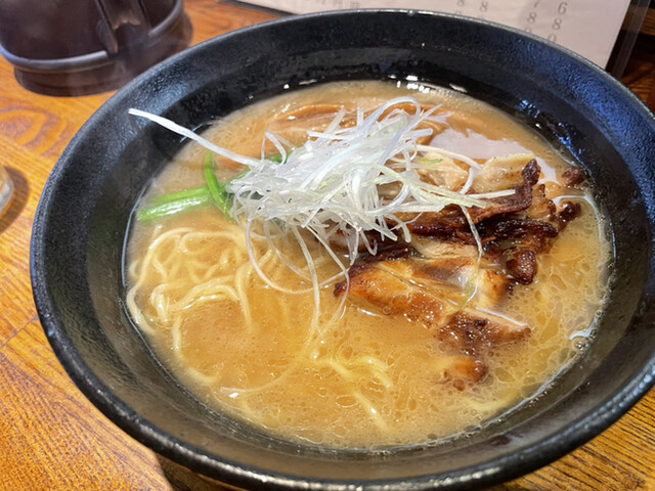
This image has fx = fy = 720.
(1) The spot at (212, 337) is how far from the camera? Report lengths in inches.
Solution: 9.1 inches
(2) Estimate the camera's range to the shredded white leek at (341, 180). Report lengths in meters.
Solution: 0.242 meters
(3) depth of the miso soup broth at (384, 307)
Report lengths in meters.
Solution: 0.229 meters
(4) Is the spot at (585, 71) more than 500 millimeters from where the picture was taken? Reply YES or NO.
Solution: NO
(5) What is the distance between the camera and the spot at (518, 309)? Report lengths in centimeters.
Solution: 23.0 centimeters
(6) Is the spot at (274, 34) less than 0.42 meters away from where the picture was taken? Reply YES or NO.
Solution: YES
